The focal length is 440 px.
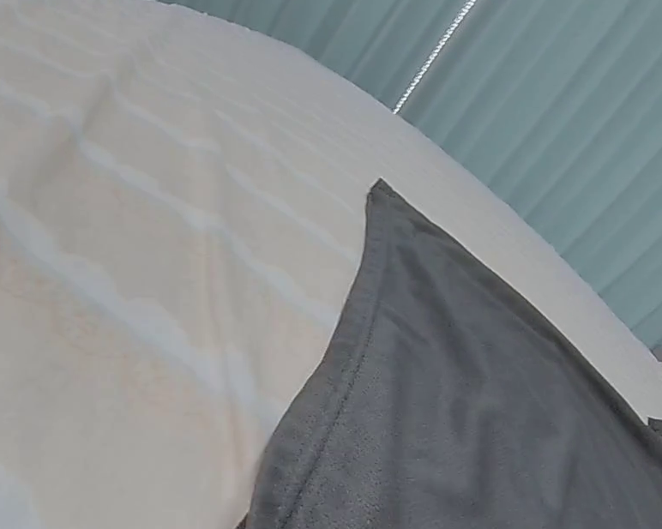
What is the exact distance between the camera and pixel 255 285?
18.8cm

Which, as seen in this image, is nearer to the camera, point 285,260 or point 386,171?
point 285,260

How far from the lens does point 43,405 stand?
0.09 meters

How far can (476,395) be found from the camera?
0.22m

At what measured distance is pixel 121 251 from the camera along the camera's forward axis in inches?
6.10

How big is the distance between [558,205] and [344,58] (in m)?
0.91

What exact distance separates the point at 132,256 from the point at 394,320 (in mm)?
127

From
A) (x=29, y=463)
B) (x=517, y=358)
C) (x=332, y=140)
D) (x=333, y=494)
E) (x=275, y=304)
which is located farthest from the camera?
(x=332, y=140)

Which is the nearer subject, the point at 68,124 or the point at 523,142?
the point at 68,124

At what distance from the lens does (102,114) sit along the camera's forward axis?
0.24m

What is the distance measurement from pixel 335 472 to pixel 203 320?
0.07 m

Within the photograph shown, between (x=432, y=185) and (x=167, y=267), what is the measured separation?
1.819 ft

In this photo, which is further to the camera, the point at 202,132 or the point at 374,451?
the point at 202,132

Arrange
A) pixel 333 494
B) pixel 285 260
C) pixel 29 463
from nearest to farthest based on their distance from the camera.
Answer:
pixel 29 463 < pixel 333 494 < pixel 285 260

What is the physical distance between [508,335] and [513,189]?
4.910 feet

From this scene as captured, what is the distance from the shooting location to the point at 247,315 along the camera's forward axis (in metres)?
0.17

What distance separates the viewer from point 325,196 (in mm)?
333

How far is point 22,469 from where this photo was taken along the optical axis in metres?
0.08

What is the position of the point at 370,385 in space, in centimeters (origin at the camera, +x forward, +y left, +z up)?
(16.8, -1.6, -4.5)

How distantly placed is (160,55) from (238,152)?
20.4cm

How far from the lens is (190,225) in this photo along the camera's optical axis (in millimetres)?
196

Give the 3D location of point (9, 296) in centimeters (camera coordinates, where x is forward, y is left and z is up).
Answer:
(11.1, 9.3, -0.4)

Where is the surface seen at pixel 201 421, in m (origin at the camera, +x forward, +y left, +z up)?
(0.117, 0.036, -0.044)
